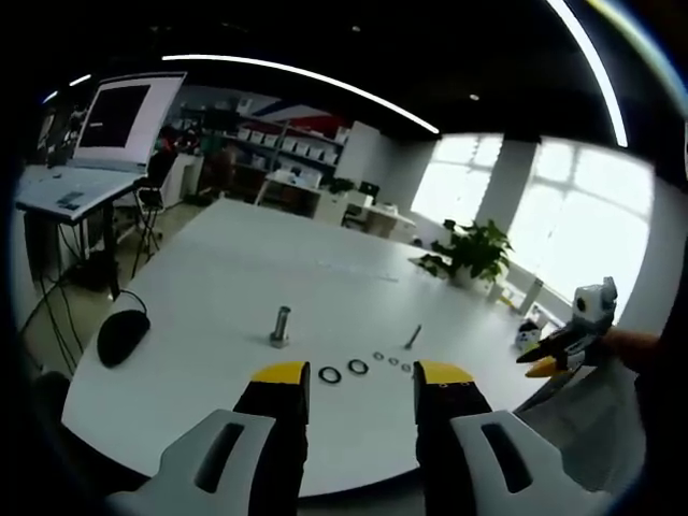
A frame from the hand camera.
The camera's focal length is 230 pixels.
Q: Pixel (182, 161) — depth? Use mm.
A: 2909 mm.
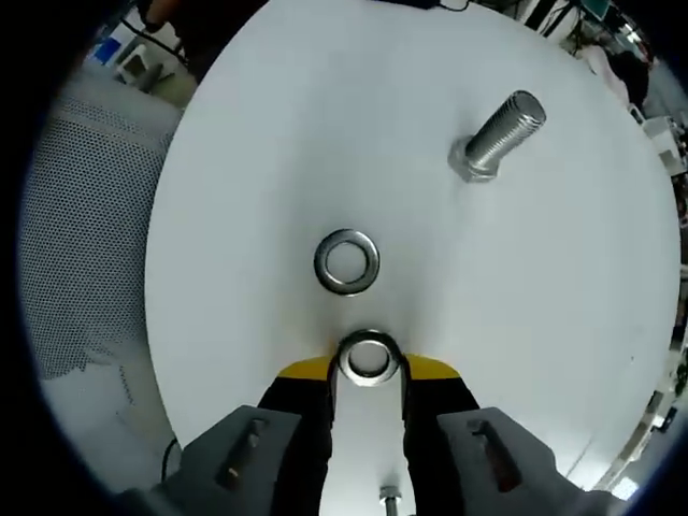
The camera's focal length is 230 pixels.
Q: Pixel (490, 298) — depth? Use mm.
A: 127 mm.
